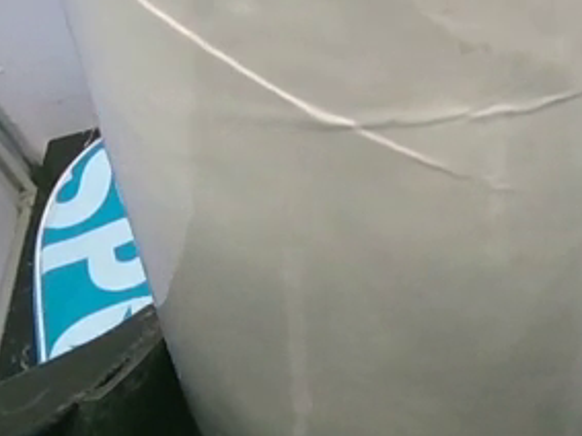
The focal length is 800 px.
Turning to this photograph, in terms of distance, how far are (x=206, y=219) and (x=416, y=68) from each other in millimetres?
26

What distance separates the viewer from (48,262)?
66.8 centimetres

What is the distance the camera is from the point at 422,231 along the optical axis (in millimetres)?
68

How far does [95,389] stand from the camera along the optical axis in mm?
93

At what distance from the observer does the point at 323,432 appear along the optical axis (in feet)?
0.288

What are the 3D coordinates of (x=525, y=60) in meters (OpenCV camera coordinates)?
(0.018, -0.012, 0.059)

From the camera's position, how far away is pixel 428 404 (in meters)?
0.081

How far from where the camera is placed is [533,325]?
0.077m

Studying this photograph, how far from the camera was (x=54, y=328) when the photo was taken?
620mm

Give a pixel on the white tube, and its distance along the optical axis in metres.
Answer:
(369, 99), 0.061 metres

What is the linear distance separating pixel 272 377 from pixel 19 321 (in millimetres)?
607

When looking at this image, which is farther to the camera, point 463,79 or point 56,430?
point 56,430

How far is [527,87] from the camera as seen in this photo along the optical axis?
0.061 meters

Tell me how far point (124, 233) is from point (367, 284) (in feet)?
1.998

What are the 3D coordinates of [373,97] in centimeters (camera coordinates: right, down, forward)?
(0.6, -0.9, 6.1)

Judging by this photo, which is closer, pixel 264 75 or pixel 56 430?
pixel 264 75

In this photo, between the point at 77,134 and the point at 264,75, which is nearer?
the point at 264,75
